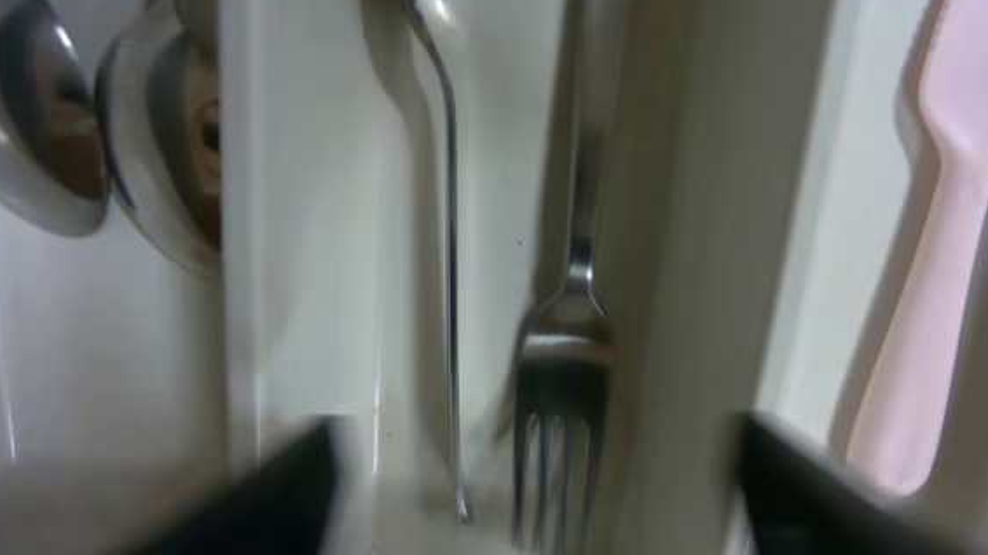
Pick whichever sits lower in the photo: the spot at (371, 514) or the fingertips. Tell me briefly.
In the photo, the spot at (371, 514) appears lower than the fingertips.
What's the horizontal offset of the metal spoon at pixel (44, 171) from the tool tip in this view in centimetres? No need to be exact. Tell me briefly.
From here, 13 centimetres left.
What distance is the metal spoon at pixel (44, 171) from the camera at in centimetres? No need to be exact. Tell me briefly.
Somewhere near 15 centimetres.
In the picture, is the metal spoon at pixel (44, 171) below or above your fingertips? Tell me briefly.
The metal spoon at pixel (44, 171) appears above the fingertips in the picture.
